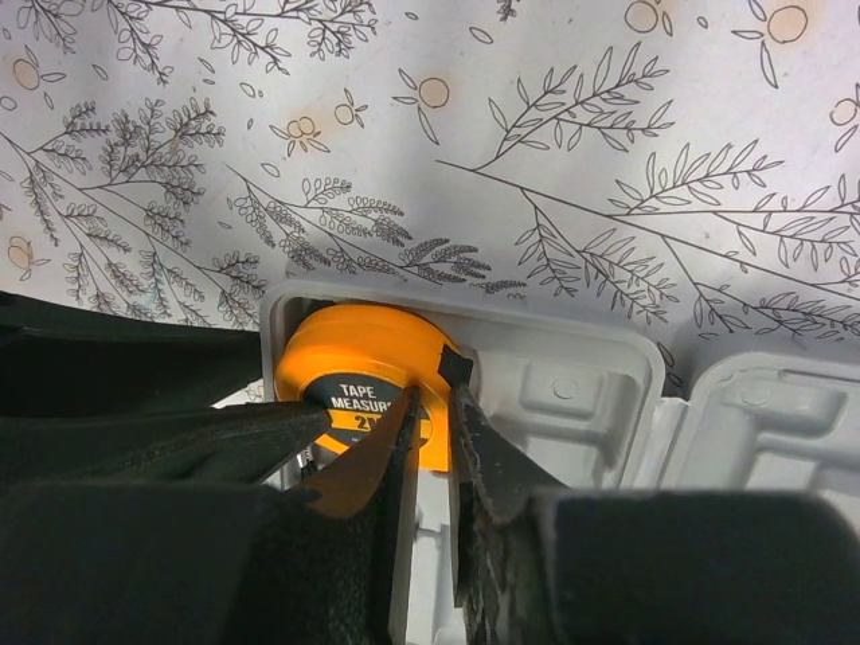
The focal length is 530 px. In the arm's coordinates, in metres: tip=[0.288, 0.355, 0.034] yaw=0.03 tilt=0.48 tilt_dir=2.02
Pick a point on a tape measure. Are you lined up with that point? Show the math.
Tape measure: at (351, 356)
Where the gripper would land: (448, 354)
Error right in the picture: about -0.021 m
Error up in the picture: about 0.013 m
Picture right, in the arm's axes = (cos(yaw), sin(yaw)) = (cos(0.03), sin(0.03)) = (1.000, 0.030)
Picture up, in the arm's axes = (-sin(yaw), cos(yaw)) = (-0.030, 1.000)
Move = error right * picture right + error up * picture up = -0.021 * (1.000, 0.030) + 0.013 * (-0.030, 1.000) = (-0.021, 0.012) m
Target = tip + move = (0.288, 0.355) + (-0.021, 0.012) = (0.267, 0.367) m
Distance to move = sqrt((-0.021)^2 + 0.012^2) = 0.024 m
Lined up (within 0.02 m)? 0.024 >= 0.02, so no
